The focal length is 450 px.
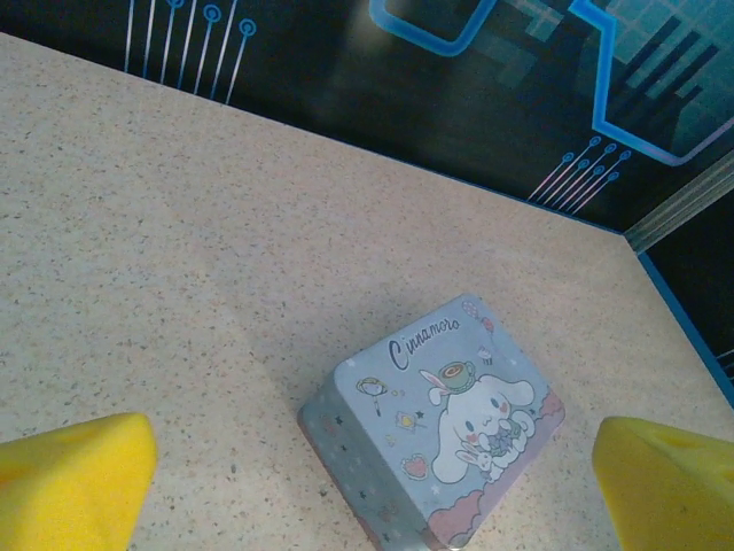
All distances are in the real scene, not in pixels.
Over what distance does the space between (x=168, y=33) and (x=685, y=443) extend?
557mm

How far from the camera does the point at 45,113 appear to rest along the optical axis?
396 mm

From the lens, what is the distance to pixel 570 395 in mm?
492

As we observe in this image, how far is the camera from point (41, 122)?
388mm

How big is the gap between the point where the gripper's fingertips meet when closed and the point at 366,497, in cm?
22.8

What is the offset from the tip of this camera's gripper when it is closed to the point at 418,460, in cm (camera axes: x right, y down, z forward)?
(3.0, 8.0, 18.0)

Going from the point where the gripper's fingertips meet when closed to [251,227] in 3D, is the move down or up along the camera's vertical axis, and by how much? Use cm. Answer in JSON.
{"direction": "up", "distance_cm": 7.9}

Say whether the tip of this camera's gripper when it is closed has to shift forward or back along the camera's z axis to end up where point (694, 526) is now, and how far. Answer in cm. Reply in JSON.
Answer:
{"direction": "back", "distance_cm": 2.7}

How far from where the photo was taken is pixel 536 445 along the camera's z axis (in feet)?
1.063

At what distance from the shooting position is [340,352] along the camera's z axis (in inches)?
15.24

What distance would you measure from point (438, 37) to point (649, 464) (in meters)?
0.541

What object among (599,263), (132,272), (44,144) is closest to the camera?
(132,272)

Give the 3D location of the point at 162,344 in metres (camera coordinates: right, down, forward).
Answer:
(-0.148, 0.050, 0.320)

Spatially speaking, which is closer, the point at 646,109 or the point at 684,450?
the point at 684,450

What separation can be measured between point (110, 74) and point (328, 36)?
0.236 metres

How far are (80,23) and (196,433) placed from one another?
435mm

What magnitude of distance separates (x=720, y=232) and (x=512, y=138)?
1.394ft

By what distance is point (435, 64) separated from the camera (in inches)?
21.43

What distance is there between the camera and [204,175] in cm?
43.9

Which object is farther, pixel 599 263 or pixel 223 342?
pixel 599 263

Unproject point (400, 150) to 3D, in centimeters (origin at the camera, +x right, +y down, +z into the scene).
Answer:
(4.9, -17.8, 64.1)

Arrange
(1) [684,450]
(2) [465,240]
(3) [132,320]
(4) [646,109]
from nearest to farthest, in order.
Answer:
1. (1) [684,450]
2. (3) [132,320]
3. (2) [465,240]
4. (4) [646,109]

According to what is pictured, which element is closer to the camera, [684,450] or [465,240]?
[684,450]

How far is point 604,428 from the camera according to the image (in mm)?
90

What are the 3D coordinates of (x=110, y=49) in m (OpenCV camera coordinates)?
(-0.277, -0.243, 0.477)

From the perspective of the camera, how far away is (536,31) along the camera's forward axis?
529mm

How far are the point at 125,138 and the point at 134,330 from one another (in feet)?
0.681
